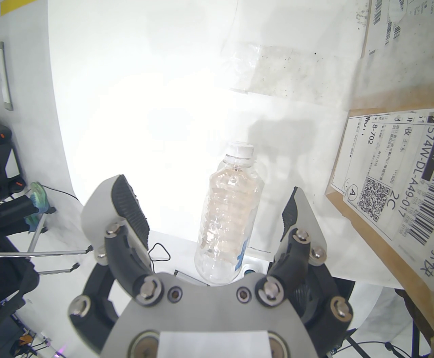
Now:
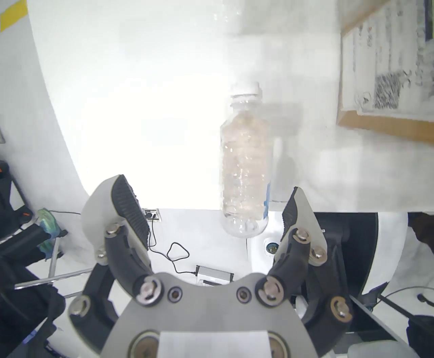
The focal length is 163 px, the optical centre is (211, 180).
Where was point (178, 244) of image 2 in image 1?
[161, 245]
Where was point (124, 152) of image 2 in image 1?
[118, 169]
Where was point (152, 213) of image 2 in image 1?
hidden
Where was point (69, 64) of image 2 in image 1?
[79, 75]
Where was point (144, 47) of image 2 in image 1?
[154, 80]
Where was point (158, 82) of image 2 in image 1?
[161, 115]
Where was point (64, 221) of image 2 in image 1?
[54, 199]
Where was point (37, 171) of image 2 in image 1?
[38, 145]
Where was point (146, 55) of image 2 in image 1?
[154, 87]
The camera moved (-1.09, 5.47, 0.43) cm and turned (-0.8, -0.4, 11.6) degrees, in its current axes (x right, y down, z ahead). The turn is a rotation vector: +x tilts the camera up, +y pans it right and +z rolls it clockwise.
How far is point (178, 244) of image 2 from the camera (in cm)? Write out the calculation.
In image 1: (161, 245)
Lens distortion: small
Without the rotation = (161, 245) rotated by (0.8, 0.4, -11.6) degrees = (176, 251)
Disparity in y = 251 − 244 = 7 px, too small to triangulate
Depth ≈ 116.5 cm
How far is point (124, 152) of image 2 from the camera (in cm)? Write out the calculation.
In image 1: (118, 169)
Lens distortion: small
Without the rotation = (118, 169) rotated by (0.8, 0.4, -11.6) degrees = (119, 186)
Disparity in y = 186 − 152 = 34 px
Pixels from centre = 186 − 180 = 6 px
Depth = (focal length × move down − pixels from centre × move ahead) ÷ disparity = (163 × 5.47 − 6 × 0.43) ÷ 34 = (891.61 − 2.58) ÷ 34 = 889.03 ÷ 34 = 26.1 cm
